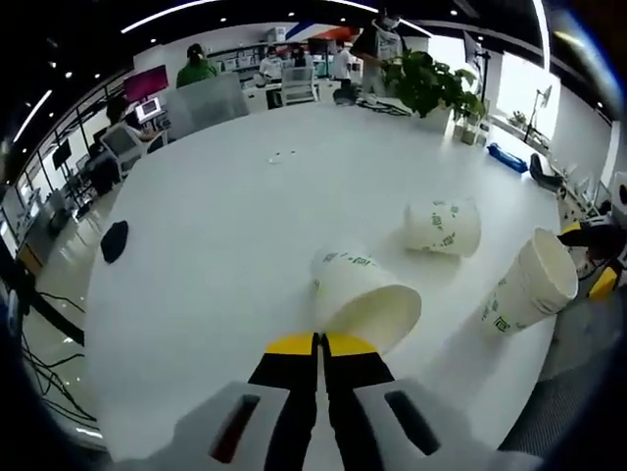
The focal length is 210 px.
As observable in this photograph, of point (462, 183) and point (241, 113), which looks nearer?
point (462, 183)

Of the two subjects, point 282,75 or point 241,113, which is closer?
point 241,113

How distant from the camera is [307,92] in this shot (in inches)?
91.52

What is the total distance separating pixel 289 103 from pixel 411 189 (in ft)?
8.738

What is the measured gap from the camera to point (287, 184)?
340 millimetres

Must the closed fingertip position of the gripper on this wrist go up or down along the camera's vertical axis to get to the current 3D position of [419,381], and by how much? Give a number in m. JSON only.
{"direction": "down", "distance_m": 0.079}

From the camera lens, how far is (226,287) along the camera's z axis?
0.208 metres

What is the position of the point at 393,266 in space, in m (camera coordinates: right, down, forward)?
(0.084, 0.035, 0.223)

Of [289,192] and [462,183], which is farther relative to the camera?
[462,183]

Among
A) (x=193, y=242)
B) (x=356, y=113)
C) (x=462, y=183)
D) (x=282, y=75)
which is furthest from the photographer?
(x=282, y=75)

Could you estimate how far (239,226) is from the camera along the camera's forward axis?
0.275 m

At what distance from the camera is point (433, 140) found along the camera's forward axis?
0.520 metres

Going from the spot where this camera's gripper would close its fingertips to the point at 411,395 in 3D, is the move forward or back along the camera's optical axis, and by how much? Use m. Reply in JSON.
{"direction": "back", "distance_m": 0.079}

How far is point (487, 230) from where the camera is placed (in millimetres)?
258

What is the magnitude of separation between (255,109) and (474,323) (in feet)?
9.055

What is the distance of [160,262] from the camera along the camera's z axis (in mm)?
231

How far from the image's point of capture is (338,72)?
9.511 feet

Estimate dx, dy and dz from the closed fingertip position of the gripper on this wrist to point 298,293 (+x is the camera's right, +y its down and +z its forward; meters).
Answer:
(-0.018, 0.009, 0.081)

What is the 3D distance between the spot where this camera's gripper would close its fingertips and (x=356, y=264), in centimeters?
4.4

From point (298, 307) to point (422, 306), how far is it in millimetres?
127

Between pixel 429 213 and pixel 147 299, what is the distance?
35.7 centimetres

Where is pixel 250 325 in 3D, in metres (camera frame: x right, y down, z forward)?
(-0.066, 0.087, 0.180)

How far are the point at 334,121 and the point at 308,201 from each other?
45.6 centimetres

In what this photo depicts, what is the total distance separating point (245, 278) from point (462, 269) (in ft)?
0.863

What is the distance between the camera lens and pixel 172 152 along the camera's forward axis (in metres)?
0.545

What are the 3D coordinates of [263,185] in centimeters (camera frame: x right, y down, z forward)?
(-9.6, -8.6, 34.2)

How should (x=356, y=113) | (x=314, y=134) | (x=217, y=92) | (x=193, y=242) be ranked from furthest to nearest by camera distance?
1. (x=217, y=92)
2. (x=356, y=113)
3. (x=314, y=134)
4. (x=193, y=242)
